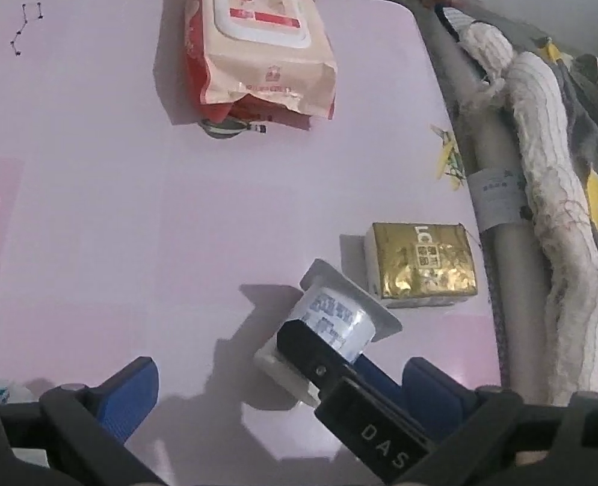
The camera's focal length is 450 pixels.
* **the spot at 575,335 behind the spot at 103,431 (depth) (inches):** 8.3
* **distance from the spot at 575,335 to the spot at 194,415 (inches):** 10.8
* **camera-to-spot at 97,197 distance (inches):** 10.6
* **depth of the spot at 130,150 (inches):** 11.5
